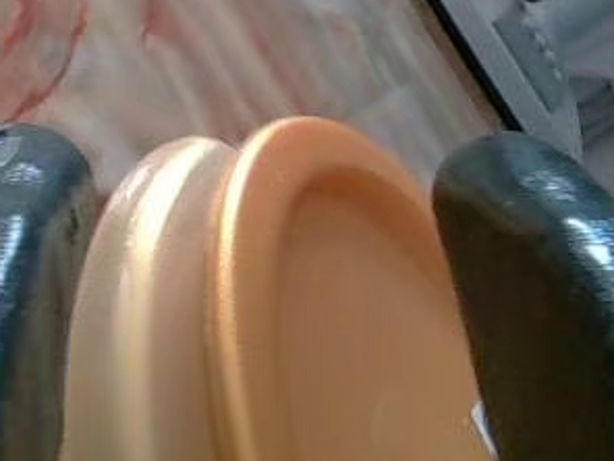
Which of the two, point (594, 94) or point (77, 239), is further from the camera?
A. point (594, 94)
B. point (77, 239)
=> A
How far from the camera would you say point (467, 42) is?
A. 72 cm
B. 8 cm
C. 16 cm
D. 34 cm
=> A
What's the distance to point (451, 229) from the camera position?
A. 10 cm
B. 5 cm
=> A
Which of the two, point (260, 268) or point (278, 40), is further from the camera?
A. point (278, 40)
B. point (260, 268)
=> A
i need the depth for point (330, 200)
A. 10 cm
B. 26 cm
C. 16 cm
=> C
